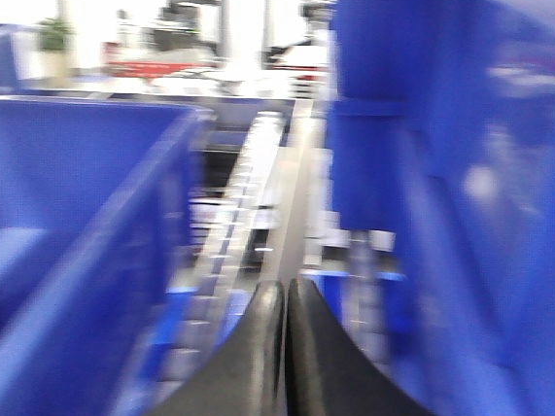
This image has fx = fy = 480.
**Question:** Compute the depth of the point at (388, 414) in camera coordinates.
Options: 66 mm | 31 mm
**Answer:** 66 mm

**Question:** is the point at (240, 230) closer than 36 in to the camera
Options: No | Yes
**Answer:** Yes

